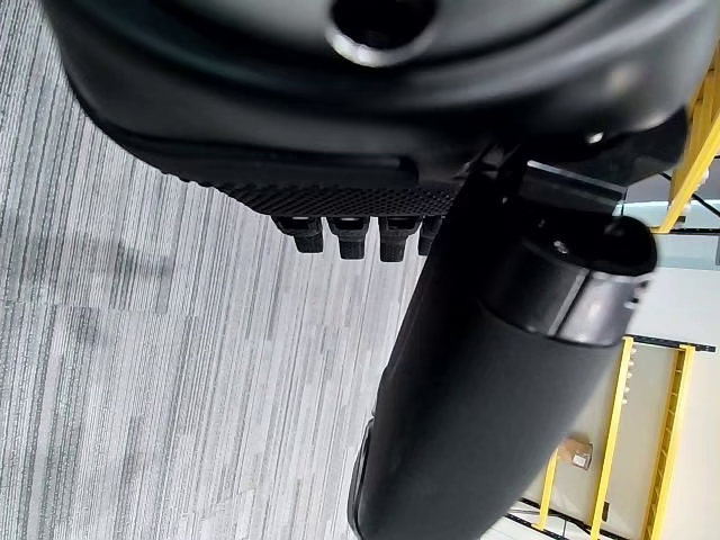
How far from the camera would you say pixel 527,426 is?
Around 2.8 in
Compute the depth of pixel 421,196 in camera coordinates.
Around 3.2 in
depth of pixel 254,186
Around 3.2 in
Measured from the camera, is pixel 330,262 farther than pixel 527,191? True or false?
True
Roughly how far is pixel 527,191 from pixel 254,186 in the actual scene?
Around 2.4 in
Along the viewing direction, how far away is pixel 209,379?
Around 29.5 in
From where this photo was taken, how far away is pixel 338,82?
Around 1.9 in
